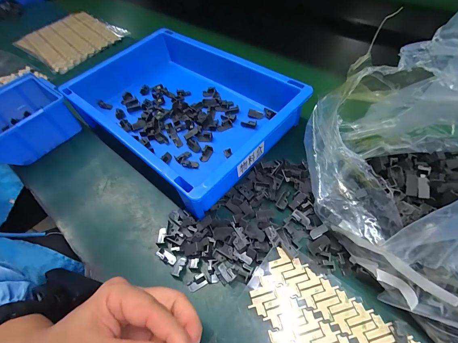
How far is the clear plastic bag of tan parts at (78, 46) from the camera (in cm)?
60.2
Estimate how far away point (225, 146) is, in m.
0.339
